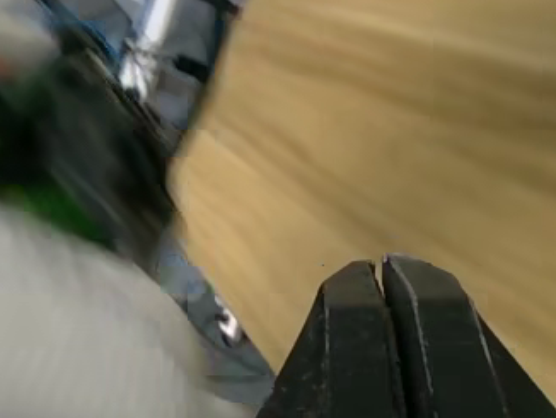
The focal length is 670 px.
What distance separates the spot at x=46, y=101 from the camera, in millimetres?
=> 170 mm
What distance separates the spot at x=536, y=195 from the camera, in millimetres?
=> 294 mm
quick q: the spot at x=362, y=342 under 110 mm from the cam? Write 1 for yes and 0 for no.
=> 1
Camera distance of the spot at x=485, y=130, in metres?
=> 0.331 m
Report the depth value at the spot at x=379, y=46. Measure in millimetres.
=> 428 mm
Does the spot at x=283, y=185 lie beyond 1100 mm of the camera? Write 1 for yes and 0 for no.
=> 0
